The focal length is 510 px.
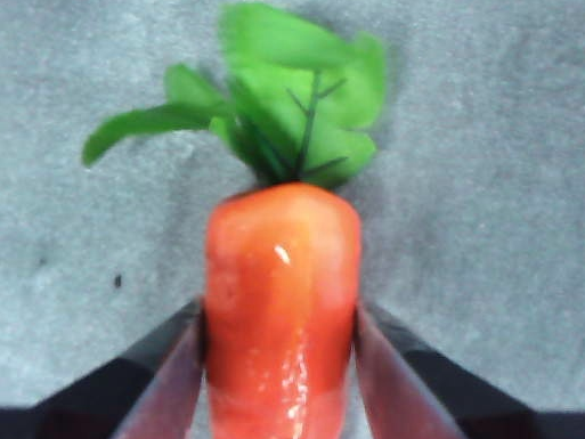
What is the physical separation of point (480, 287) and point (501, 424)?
8.5 centimetres

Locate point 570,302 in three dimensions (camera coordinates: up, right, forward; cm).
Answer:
(-2.3, 7.7, 14.5)

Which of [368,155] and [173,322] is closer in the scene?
[173,322]

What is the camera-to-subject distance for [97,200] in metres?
0.157

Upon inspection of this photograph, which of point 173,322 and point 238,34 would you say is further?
point 238,34

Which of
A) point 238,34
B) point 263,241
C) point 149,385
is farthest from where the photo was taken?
point 238,34

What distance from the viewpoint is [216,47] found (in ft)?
0.520

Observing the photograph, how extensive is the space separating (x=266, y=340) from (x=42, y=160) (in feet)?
0.316

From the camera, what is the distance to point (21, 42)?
0.533 ft

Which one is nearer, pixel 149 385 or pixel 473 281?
pixel 149 385

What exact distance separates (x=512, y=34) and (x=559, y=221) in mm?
56

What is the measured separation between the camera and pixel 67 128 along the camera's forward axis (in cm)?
15.9

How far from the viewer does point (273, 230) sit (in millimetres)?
114

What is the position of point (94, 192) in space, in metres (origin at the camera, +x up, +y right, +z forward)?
(0.008, -0.061, 0.157)

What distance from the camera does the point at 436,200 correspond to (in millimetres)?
150

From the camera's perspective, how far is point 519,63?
0.152 m

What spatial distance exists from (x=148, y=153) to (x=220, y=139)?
0.074ft

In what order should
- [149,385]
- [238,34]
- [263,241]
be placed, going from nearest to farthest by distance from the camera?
[149,385], [263,241], [238,34]

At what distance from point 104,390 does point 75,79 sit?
111mm

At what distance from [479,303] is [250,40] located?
0.320 feet

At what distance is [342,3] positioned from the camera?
15.7 centimetres

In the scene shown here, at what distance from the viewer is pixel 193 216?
154 mm

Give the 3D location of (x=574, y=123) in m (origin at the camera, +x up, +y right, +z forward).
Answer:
(0.028, 0.081, 0.149)
